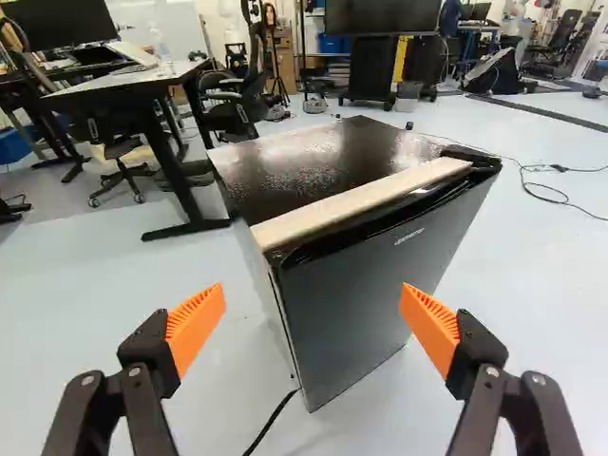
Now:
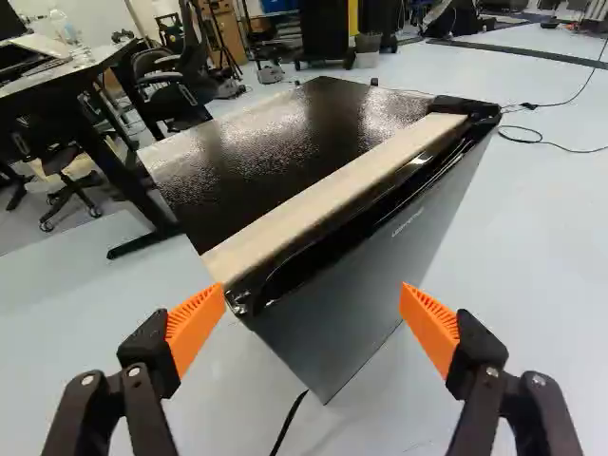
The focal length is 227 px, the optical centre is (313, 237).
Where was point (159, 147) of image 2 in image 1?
[223, 150]
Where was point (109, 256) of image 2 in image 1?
[143, 238]
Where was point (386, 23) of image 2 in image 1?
[429, 74]
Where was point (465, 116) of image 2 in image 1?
[470, 163]
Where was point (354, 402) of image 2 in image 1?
[340, 417]
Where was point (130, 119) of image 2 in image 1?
[185, 124]
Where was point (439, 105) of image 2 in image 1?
[450, 152]
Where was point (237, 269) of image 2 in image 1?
[274, 239]
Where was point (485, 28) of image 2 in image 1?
[526, 91]
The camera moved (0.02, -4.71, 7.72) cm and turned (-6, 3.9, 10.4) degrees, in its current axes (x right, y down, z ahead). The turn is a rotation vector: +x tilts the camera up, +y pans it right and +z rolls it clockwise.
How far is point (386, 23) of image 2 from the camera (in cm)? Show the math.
In image 1: (429, 74)
Lens distortion: small
Corrected for the turn = (429, 74) rotated by (6, -3.9, -10.4) degrees = (385, 22)
Shift in x = 385 − 386 = -1 px, too small to triangulate
Depth ≈ 345.8 cm
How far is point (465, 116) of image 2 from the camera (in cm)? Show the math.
In image 1: (470, 163)
Lens distortion: small
Corrected for the turn = (470, 163) rotated by (6, -3.9, -10.4) degrees = (437, 113)
Shift in x = 437 − 465 = -28 px
Pixels from centre = 437 − 313 = 124 px
Depth = (focal length × move right − pixels from centre × move ahead) ÷ shift = (227 × 0.02 − 124 × 7.72) ÷ (-28) = (4.54 − 957.28) ÷ (-28) = -952.74 ÷ (-28) = 34.0 cm
